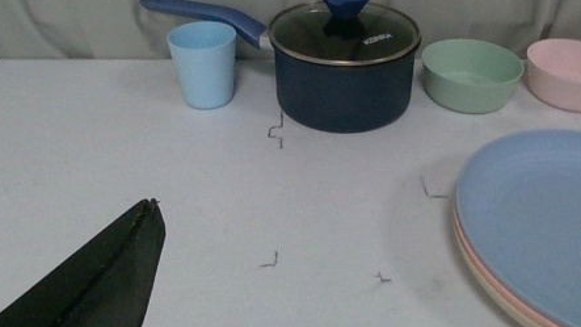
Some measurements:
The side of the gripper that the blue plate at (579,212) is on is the right.
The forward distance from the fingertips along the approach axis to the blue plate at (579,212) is 25.9 cm.
